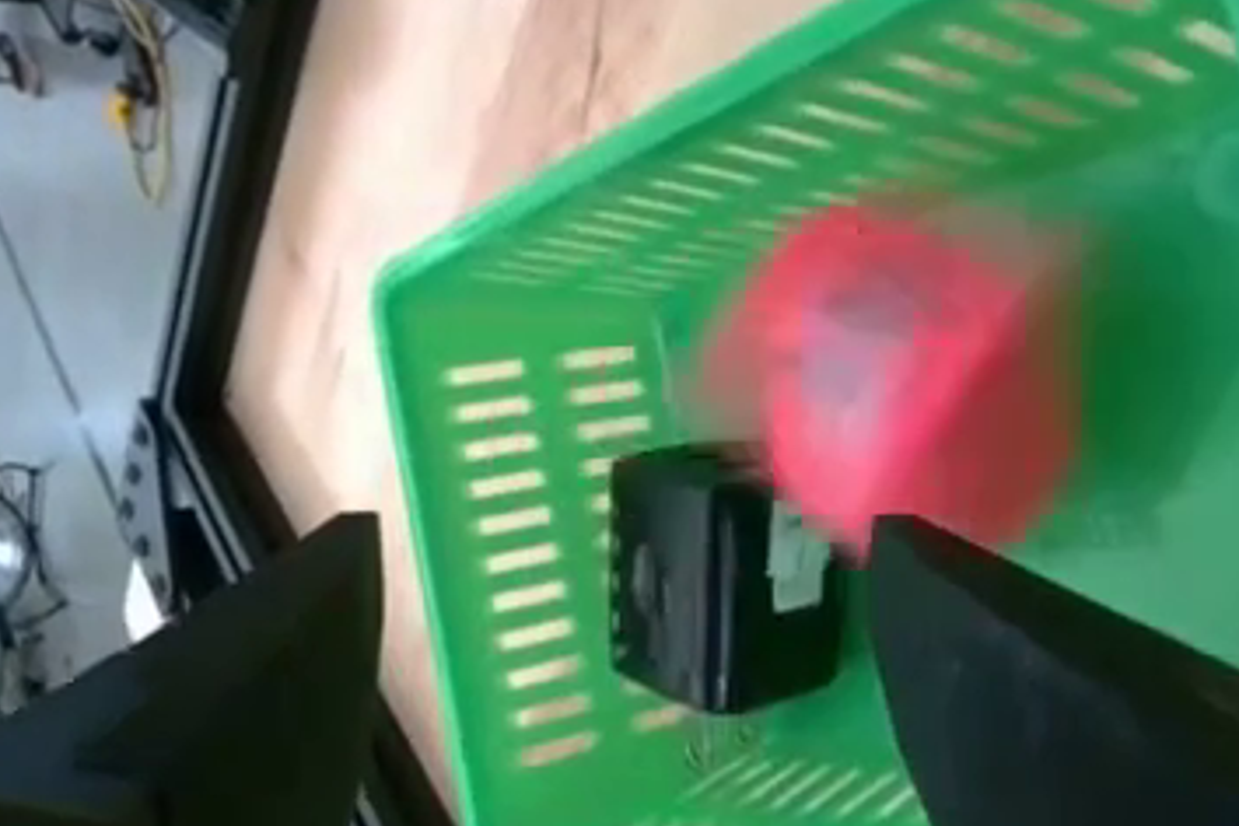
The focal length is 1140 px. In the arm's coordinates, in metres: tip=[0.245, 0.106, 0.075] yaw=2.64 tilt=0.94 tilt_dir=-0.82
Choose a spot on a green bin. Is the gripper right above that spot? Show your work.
Green bin: at (1062, 75)
Spot straight below the gripper: (1061, 475)
Gap right in the picture ≈ 0.006 m
Gap up in the picture ≈ 0.053 m
Picture right, in the arm's axes = (cos(yaw), sin(yaw)) = (cos(2.64), sin(2.64)) = (-0.877, 0.481)
Picture up, in the arm's axes = (-sin(yaw), cos(yaw)) = (-0.481, -0.877)
Move = gap right · picture right + gap up · picture up = 0.006 · (-0.877, 0.481) + 0.053 · (-0.481, -0.877) = (-0.031, -0.044) m
Target = tip + move = (0.245, 0.106) + (-0.031, -0.044) = (0.214, 0.062) m
Distance to move = √((-0.031)² + (-0.044)²) = 0.054 m
Lined up (within 0.02 m)? 0.054 ≥ 0.02, so no
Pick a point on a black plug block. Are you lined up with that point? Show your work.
Black plug block: at (726, 575)
Spot straight below the gripper: (1061, 475)
Gap right in the picture ≈ -0.048 m
Gap up in the picture ≈ -0.022 m
Picture right, in the arm's axes = (cos(yaw), sin(yaw)) = (cos(2.64), sin(2.64)) = (-0.877, 0.481)
Picture up, in the arm's axes = (-sin(yaw), cos(yaw)) = (-0.481, -0.877)
Move = gap right · picture right + gap up · picture up = -0.048 · (-0.877, 0.481) + (-0.022) · (-0.481, -0.877) = (0.053, -0.004) m
Target = tip + move = (0.245, 0.106) + (0.053, -0.004) = (0.298, 0.102) m
Distance to move = √(0.053² + (-0.004)²) = 0.053 m
Lined up (within 0.02 m)? 0.053 ≥ 0.02, so no
